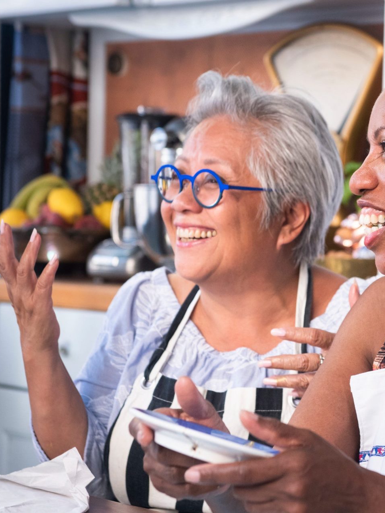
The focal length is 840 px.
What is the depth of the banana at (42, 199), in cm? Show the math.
Opposite edges: (29, 217), (64, 183)
Physical span ~ 16.0 cm
Span in the image = sqrt((64 - 29)**2 + (217 - 183)**2) = 49 px
Depth = focal length * physical span / span in the image = 840 * 16.0 / 49 = 274.3 cm
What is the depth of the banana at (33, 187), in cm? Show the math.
Opposite edges: (9, 206), (61, 177)
Physical span ~ 19.8 cm
Span in the image = sqrt((61 - 9)**2 + (206 - 177)**2) = 60 px
Depth = focal length * physical span / span in the image = 840 * 19.8 / 60 = 277.2 cm
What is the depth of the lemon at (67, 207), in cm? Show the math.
Opposite edges: (51, 190), (81, 215)
Physical span ~ 12.9 cm
Span in the image = sqrt((81 - 51)**2 + (215 - 190)**2) = 39 px
Depth = focal length * physical span / span in the image = 840 * 12.9 / 39 = 277.8 cm
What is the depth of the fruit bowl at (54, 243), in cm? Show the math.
Opposite edges: (13, 236), (108, 236)
Physical span ~ 29.7 cm
Span in the image = 108 - 13 = 95 px
Depth = focal length * physical span / span in the image = 840 * 29.7 / 95 = 262.6 cm
